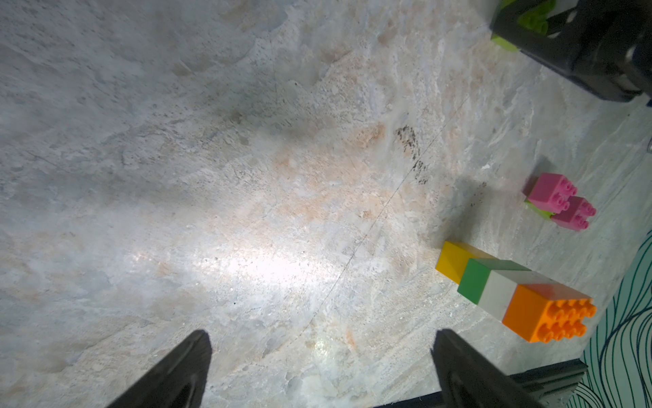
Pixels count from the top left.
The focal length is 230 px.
The side offset from the fingertips to the part-built carrot at (551,201) works out to 25 cm to the right.
Lining the jaws up with the lime green lego brick at (529,14) requires a translation of 16 cm to the right and 13 cm up.
Only counting the approach direction, the part-built carrot at (551,201) is forward of the fingertip plane by 16 cm.
The axial distance from the jaws to the lime green lego brick at (529,14) is 16 cm.
